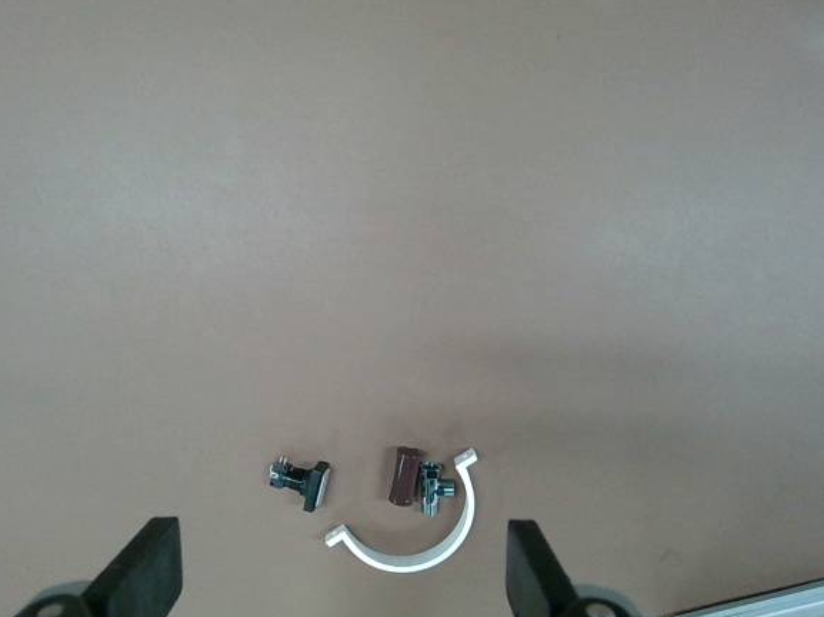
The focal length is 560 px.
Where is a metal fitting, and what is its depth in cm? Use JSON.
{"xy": [431, 490], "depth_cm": 62.3}
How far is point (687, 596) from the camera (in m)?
0.667
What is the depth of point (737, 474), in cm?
64.7
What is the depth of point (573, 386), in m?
0.630
